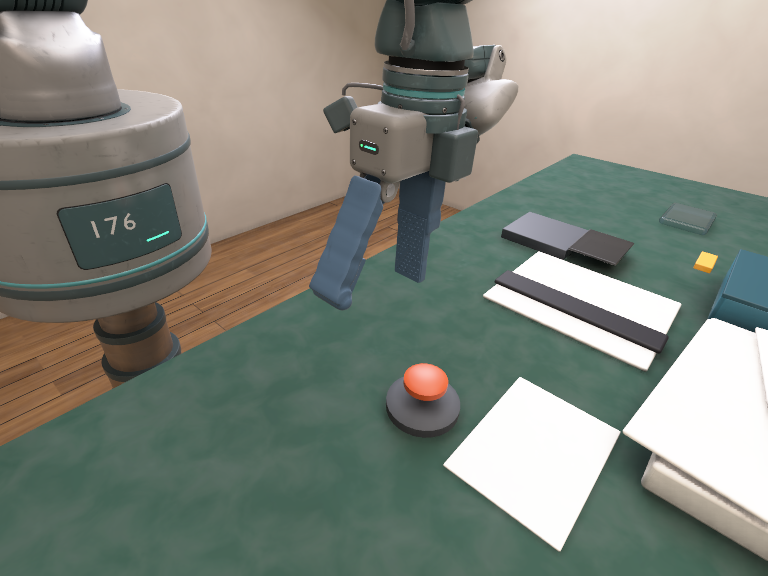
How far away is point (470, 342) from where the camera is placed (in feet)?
2.077

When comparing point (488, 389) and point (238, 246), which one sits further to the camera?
point (238, 246)

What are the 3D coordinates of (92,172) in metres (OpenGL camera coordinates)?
(-0.365, 0.145, -0.538)

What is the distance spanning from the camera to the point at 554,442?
488 mm

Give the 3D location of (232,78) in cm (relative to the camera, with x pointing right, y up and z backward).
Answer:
(-74.5, 103.0, -211.1)

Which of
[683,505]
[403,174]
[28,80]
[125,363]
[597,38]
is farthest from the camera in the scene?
[597,38]

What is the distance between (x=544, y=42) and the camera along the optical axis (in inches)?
85.44

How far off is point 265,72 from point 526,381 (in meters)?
2.225

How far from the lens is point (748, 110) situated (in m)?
1.769

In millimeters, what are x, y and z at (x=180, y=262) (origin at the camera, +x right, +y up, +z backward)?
(-324, 41, -685)

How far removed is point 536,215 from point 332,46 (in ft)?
6.692

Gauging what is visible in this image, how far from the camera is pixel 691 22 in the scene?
1.778 meters

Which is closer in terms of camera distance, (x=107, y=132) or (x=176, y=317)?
(x=107, y=132)

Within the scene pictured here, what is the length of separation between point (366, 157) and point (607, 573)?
411mm

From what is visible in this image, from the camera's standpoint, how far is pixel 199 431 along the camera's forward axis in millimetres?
486

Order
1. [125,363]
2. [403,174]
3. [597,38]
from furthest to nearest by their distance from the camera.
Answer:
[597,38]
[125,363]
[403,174]

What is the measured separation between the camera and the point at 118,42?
5.614 feet

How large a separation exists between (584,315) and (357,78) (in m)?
2.496

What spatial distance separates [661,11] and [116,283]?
2.299 meters

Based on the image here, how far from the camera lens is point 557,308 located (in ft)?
2.279

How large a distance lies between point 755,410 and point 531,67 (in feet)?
7.319

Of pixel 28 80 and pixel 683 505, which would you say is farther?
pixel 28 80

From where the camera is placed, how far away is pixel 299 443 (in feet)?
1.568
